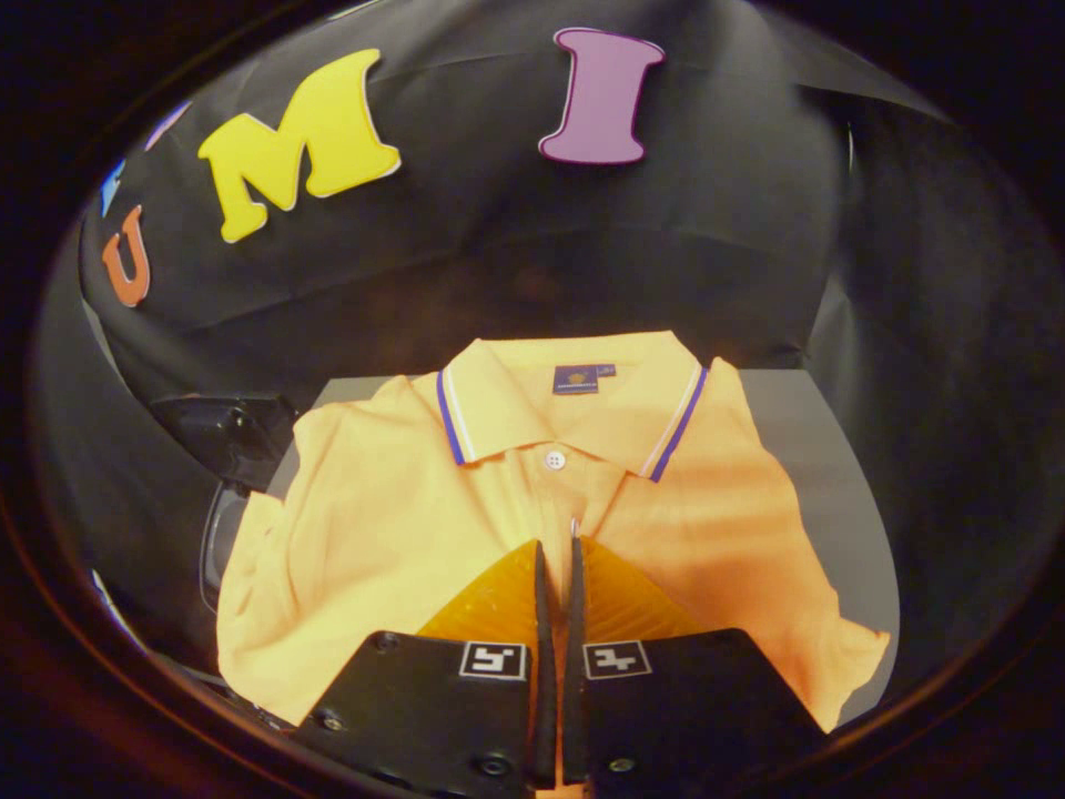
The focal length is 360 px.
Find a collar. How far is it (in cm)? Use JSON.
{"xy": [626, 434], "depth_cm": 15.9}
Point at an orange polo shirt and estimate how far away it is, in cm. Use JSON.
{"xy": [581, 436], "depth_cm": 16.0}
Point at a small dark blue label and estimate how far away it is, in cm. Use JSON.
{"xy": [577, 378], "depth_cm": 19.5}
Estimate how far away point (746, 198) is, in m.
0.37
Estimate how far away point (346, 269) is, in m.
0.46
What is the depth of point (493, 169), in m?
0.38
